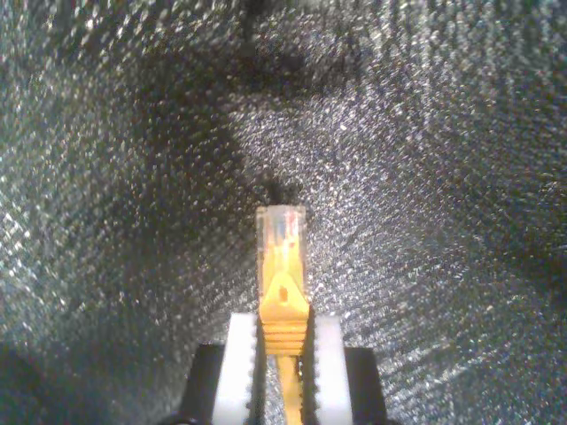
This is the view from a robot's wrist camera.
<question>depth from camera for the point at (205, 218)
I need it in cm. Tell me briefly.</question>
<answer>Around 36.0 cm.</answer>
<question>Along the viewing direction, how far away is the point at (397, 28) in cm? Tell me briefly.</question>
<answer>Its depth is about 35.9 cm.</answer>
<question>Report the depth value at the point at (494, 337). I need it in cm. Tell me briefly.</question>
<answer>The depth is 37.4 cm.</answer>
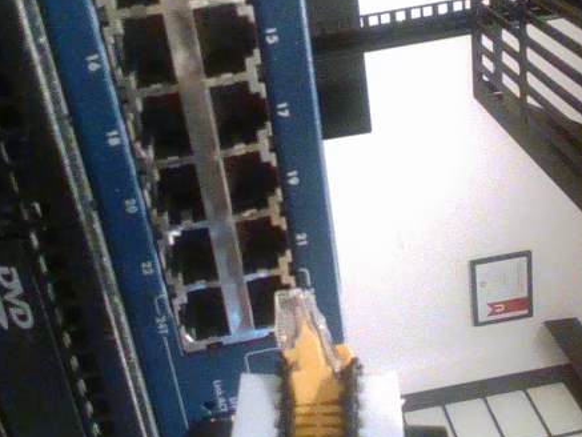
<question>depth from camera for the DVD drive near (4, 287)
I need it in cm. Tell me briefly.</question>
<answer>Around 14.7 cm.</answer>
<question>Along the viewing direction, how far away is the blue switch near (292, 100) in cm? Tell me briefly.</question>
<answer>Its depth is about 14.9 cm.</answer>
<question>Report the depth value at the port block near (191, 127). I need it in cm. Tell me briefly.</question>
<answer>The depth is 14.8 cm.</answer>
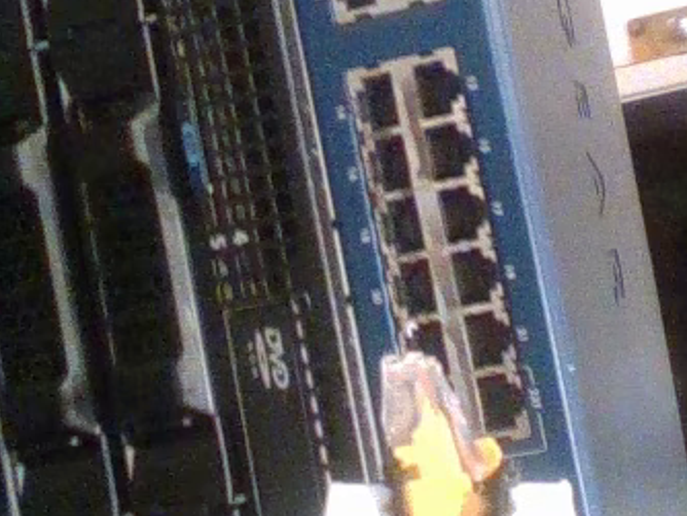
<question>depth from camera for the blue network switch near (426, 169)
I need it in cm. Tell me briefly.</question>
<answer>Around 27.6 cm.</answer>
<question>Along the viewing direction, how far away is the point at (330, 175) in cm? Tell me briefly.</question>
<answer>Its depth is about 28.3 cm.</answer>
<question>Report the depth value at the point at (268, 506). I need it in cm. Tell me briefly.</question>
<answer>The depth is 27.8 cm.</answer>
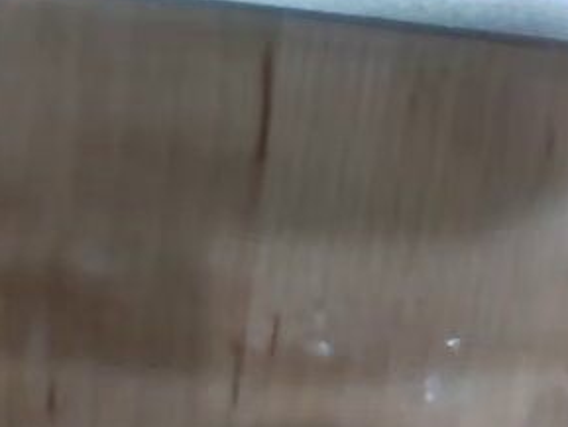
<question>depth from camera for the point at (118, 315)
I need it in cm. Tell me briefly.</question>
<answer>Around 18.8 cm.</answer>
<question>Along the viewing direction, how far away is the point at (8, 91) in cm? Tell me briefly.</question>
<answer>Its depth is about 18.6 cm.</answer>
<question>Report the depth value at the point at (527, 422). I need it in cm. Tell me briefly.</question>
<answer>The depth is 18.3 cm.</answer>
